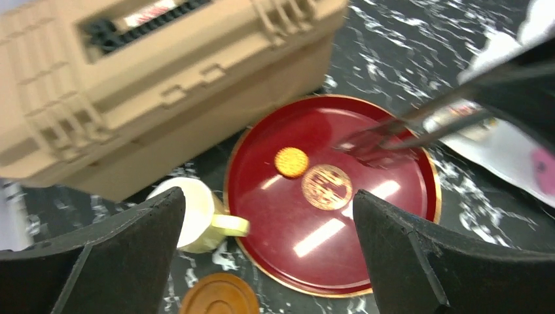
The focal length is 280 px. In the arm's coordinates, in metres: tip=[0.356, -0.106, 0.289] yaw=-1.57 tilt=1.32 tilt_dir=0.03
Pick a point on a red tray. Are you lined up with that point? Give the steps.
Red tray: pixel (301, 245)
Spot straight below the gripper: (291, 254)
Offset right in the picture ≈ 0.014 m
Offset up in the picture ≈ 0.012 m
Picture right, in the arm's axes = (cos(yaw), sin(yaw)) = (cos(-1.57), sin(-1.57)) = (0.001, -1.000)
Picture up, in the arm's axes = (-sin(yaw), cos(yaw)) = (1.000, 0.001)
Move = offset right × picture right + offset up × picture up = 0.014 × (0.001, -1.000) + 0.012 × (1.000, 0.001) = (0.012, -0.014) m
Goal = tip + move = (0.356, -0.106) + (0.012, -0.014) = (0.368, -0.120) m
Length of the move = √(0.012² + (-0.014)²) = 0.018 m
Lined up (within 0.02 m)? 0.018 < 0.02, so yes
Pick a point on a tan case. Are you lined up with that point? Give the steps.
Tan case: pixel (110, 116)
Spot straight below the gripper: (291, 254)
Offset right in the picture ≈ -0.179 m
Offset up in the picture ≈ 0.119 m
Picture right, in the arm's axes = (cos(yaw), sin(yaw)) = (cos(-1.57), sin(-1.57)) = (0.001, -1.000)
Picture up, in the arm's axes = (-sin(yaw), cos(yaw)) = (1.000, 0.001)
Move = offset right × picture right + offset up × picture up = -0.179 × (0.001, -1.000) + 0.119 × (1.000, 0.001) = (0.119, 0.179) m
Goal = tip + move = (0.356, -0.106) + (0.119, 0.179) = (0.475, 0.073) m
Length of the move = √(0.119² + 0.179²) = 0.215 m
Lined up (within 0.02 m)? 0.215 ≥ 0.02, so no
